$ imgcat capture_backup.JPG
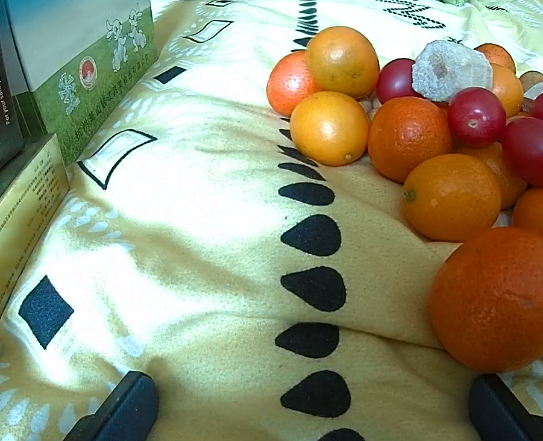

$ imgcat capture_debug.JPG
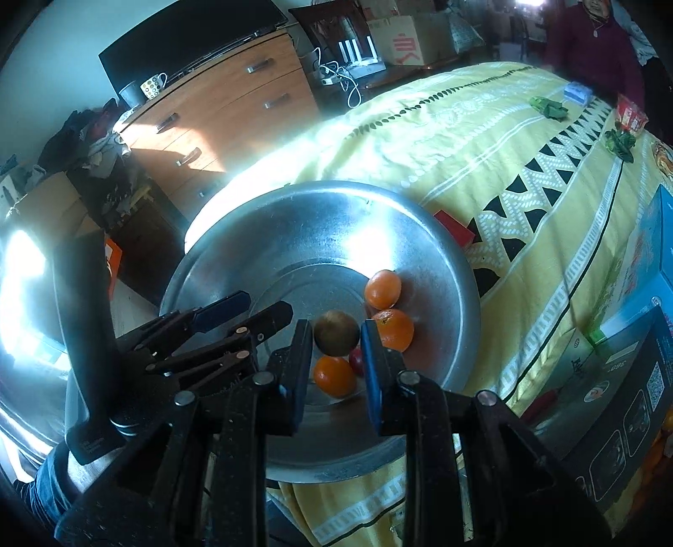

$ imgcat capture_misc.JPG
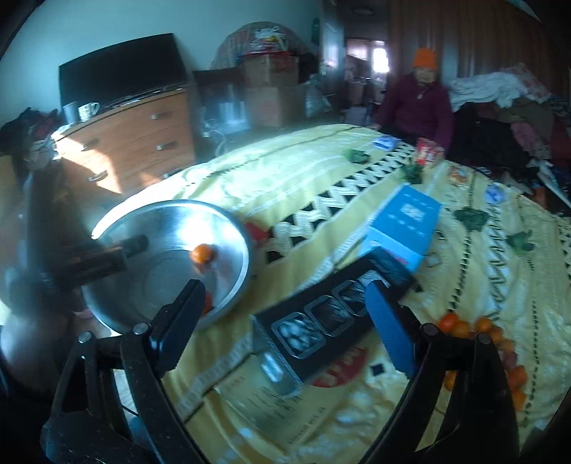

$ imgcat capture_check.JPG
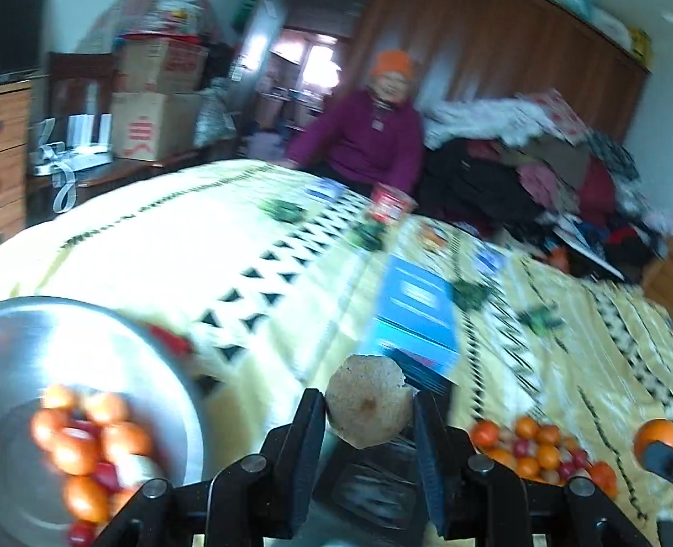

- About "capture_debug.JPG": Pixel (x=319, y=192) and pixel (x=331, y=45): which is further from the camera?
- Pixel (x=331, y=45)
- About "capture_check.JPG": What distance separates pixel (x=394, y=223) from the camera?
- Around 106.6 centimeters
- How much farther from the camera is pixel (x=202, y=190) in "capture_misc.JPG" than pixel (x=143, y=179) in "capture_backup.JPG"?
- 44.5 centimeters
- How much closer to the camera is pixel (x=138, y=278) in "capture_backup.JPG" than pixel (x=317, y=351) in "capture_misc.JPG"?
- 4.8 centimeters
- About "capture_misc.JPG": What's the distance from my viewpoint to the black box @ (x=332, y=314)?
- Around 18.4 centimeters
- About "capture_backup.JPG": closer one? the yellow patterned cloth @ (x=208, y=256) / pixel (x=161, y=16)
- The yellow patterned cloth @ (x=208, y=256)
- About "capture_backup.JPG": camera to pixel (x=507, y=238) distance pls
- Around 8.7 centimeters
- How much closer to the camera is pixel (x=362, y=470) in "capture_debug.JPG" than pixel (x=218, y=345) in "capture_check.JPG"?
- 27.2 centimeters
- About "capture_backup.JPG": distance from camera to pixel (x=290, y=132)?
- Around 17.3 centimeters
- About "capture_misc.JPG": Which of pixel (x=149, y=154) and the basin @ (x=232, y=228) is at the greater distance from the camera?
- Pixel (x=149, y=154)
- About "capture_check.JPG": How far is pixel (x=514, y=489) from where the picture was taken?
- Around 5.6 centimeters
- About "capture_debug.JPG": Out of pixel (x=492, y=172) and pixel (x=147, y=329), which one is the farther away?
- Pixel (x=492, y=172)
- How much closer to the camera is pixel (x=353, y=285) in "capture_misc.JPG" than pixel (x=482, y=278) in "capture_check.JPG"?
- 77.2 centimeters
